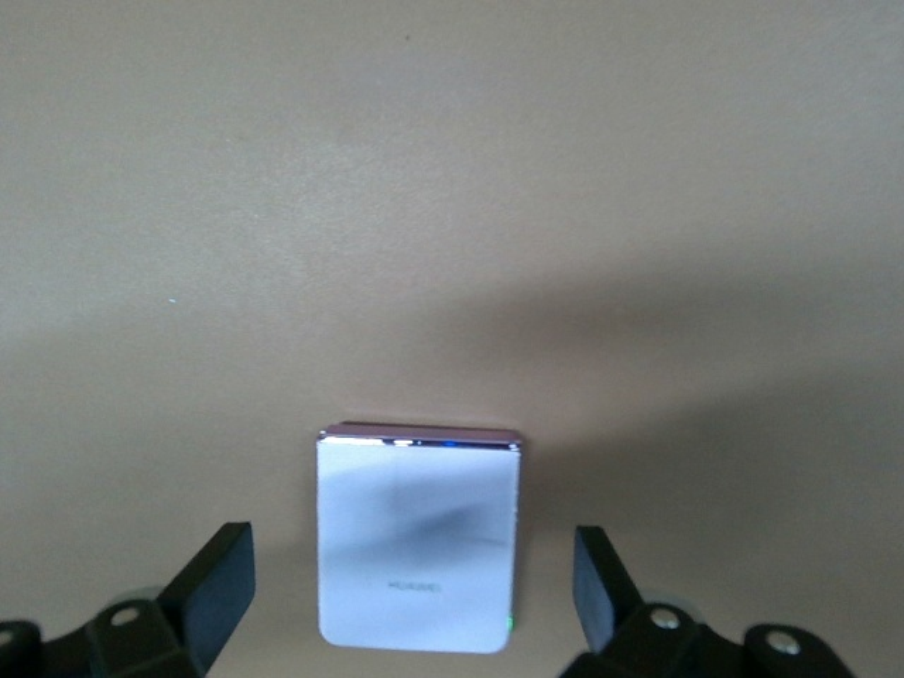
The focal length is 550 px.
* **depth to the pale-lavender phone at x=418, y=536:** 20.3 centimeters
